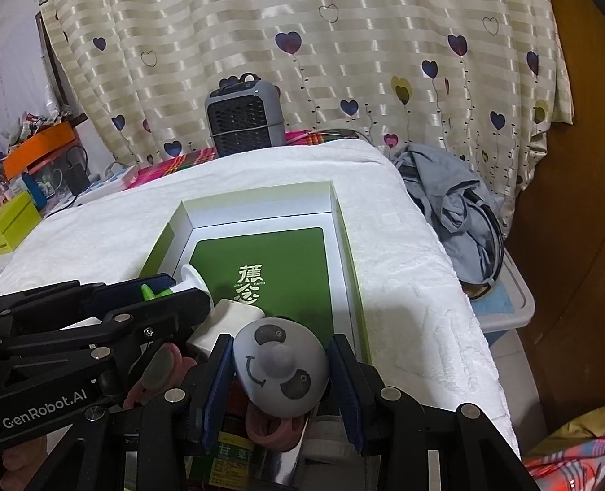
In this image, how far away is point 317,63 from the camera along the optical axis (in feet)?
1.890

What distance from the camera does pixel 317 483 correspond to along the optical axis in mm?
93

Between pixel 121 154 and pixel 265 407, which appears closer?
pixel 265 407

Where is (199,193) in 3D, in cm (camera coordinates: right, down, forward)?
(-13.0, -6.9, 33.4)

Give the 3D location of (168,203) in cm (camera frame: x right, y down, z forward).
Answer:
(-17.3, -5.8, 33.0)

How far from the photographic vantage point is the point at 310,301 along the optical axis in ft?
0.601

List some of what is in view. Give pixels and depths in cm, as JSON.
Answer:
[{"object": "jar", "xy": [227, 461], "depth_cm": 8.3}, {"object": "white block", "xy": [227, 326], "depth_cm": 14.6}, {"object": "grey heater", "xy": [245, 113], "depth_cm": 35.6}]

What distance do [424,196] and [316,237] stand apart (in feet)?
1.045

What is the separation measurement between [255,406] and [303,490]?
0.166 ft

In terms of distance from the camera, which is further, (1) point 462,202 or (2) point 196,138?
(2) point 196,138

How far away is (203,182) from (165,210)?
7.0 cm

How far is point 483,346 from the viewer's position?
13.6cm

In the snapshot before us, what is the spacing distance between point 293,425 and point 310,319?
3.14 inches

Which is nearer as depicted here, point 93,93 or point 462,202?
point 462,202

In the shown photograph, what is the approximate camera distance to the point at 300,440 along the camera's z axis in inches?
3.93

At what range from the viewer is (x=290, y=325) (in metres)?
0.111

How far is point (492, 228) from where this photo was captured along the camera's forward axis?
0.387m

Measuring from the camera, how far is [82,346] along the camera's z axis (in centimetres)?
7.0
